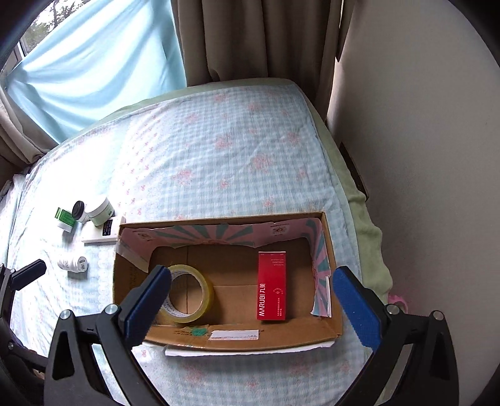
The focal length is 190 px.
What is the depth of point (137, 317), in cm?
6.6
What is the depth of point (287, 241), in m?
0.321
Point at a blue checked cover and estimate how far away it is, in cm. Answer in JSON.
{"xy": [219, 150], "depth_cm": 41.7}
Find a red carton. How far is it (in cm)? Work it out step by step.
Position in the image: (272, 286)
Edges: (257, 286), (286, 286)
Size in the image = 286 - 257 = 29 px
Real size ≈ 4.1 cm
Depth = focal length × real size / size in the image = 190 × 4.1 / 29 = 26.9 cm
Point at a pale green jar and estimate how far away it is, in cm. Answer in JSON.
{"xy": [100, 211], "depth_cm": 33.4}
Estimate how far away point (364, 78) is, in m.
0.389
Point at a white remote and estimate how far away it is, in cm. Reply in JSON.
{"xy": [103, 233], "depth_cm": 34.4}
